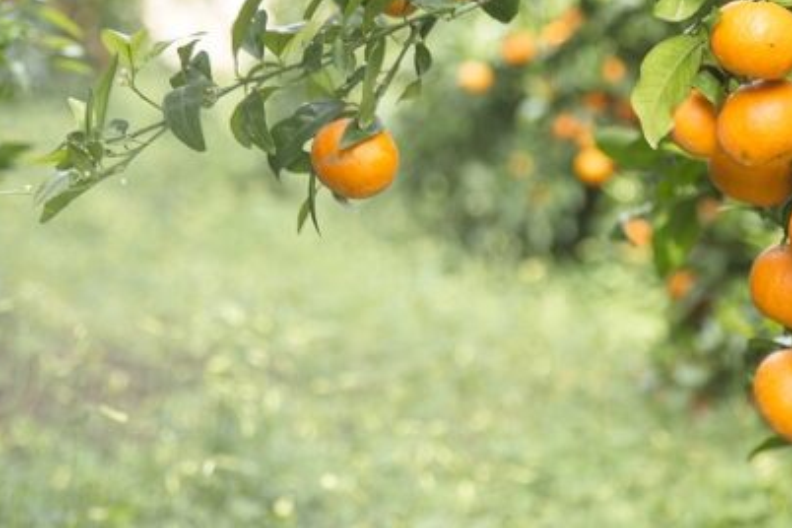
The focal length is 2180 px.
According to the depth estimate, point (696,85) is 4.7 ft from the camera.
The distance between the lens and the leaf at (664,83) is 4.6 ft.
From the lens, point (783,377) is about 4.9 ft away.
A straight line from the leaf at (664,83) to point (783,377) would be 0.8 ft long.
